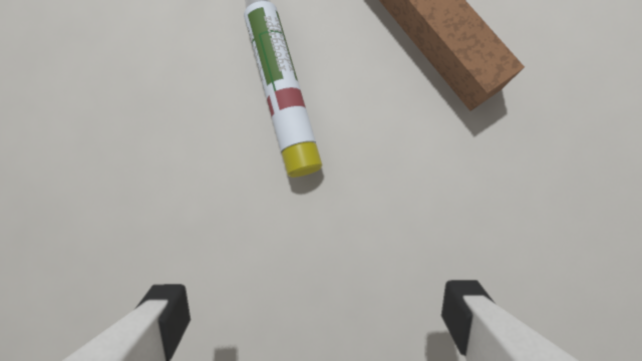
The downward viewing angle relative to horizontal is 79 degrees.
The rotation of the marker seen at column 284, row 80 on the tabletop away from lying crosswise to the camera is 74 degrees.
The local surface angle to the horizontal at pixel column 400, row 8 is 90 degrees.
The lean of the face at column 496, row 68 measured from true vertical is 90 degrees.
